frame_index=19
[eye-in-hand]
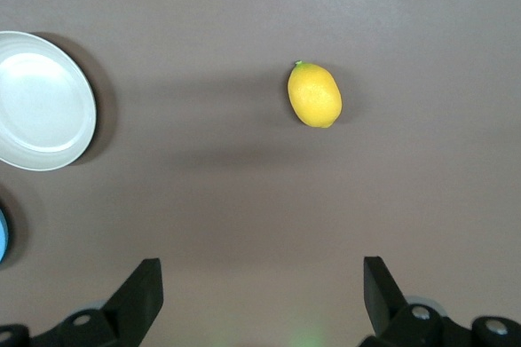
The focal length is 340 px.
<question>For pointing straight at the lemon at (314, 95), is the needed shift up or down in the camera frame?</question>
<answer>up</answer>
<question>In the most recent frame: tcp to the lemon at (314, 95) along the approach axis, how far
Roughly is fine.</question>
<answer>0.27 meters</answer>
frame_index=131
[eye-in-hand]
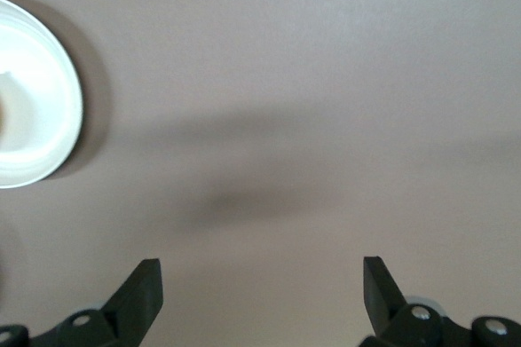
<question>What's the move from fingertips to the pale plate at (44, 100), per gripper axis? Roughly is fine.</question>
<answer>left by 0.24 meters, up by 0.08 meters and forward by 0.20 meters</answer>
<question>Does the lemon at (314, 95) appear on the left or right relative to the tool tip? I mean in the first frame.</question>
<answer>right</answer>
